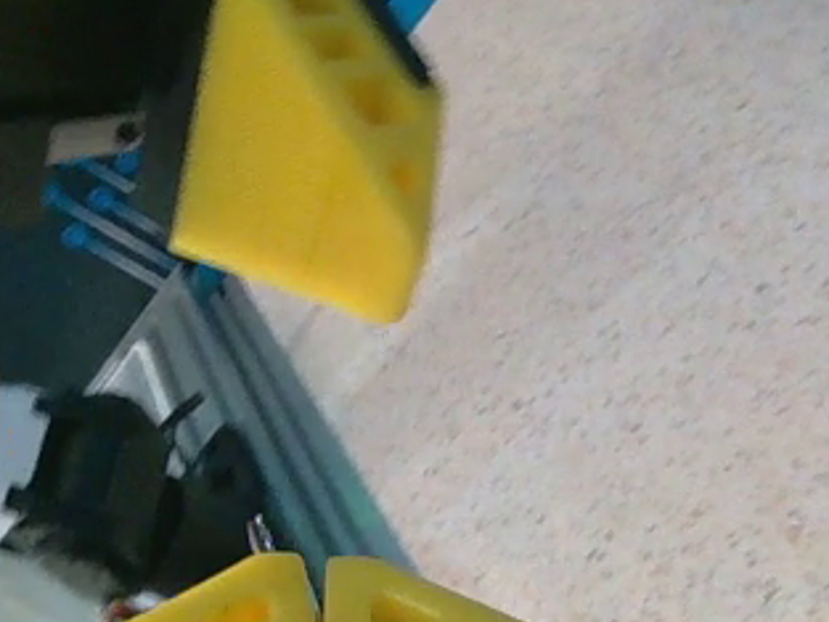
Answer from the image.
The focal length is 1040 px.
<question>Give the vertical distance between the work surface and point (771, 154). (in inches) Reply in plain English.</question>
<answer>Measured up from the work surface, point (771, 154) is at 0.0 in.</answer>
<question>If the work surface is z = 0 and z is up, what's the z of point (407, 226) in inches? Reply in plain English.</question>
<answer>Measured up from the work surface, point (407, 226) is at 10.3 in.</answer>
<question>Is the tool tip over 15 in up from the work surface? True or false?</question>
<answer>False</answer>
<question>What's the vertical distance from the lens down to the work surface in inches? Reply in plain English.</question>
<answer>The camera is 13.3 in above the work surface.</answer>
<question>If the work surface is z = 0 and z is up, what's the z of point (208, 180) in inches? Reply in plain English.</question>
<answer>Point (208, 180) is 10.7 in above the work surface.</answer>
